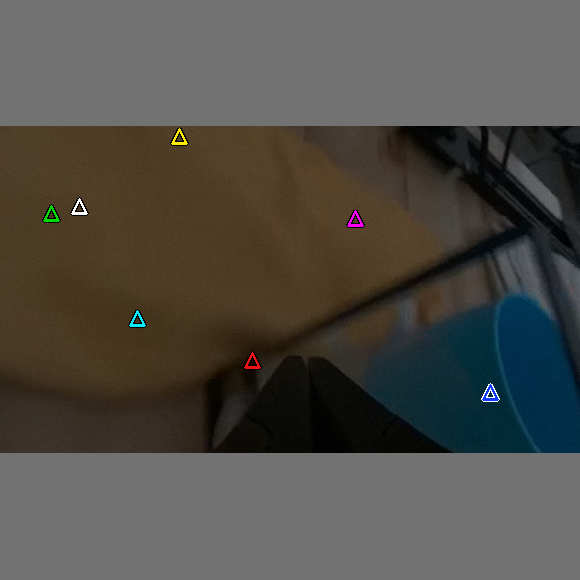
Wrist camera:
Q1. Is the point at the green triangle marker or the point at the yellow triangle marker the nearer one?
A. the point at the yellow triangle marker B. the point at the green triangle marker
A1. B

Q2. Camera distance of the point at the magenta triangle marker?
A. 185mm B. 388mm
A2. B

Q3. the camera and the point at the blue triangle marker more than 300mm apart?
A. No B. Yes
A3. A

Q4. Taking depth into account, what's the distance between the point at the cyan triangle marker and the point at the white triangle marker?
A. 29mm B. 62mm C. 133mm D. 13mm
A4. B

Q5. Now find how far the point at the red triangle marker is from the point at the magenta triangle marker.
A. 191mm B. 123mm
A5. A

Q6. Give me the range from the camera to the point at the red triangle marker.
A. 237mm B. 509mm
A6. A

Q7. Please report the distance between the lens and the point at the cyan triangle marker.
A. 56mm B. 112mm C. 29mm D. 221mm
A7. D

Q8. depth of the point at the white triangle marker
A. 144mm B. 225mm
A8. B

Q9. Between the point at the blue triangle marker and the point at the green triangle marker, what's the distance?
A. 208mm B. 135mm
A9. A

